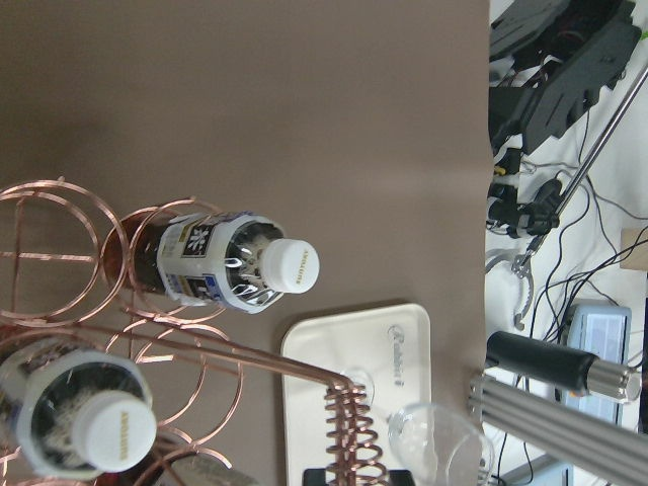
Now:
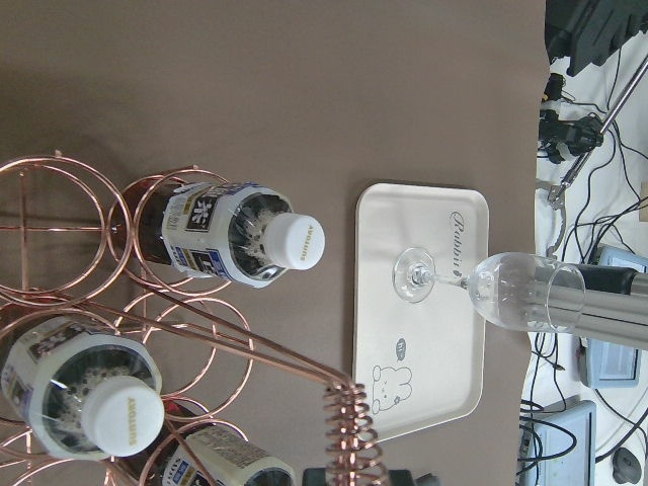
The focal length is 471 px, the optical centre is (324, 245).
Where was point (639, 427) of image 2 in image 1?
out of view
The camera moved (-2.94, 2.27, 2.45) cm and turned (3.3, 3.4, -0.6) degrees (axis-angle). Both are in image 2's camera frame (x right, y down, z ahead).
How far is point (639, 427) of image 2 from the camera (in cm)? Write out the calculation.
In image 1: out of view, so can't triangulate
Depth ≈ 114.3 cm
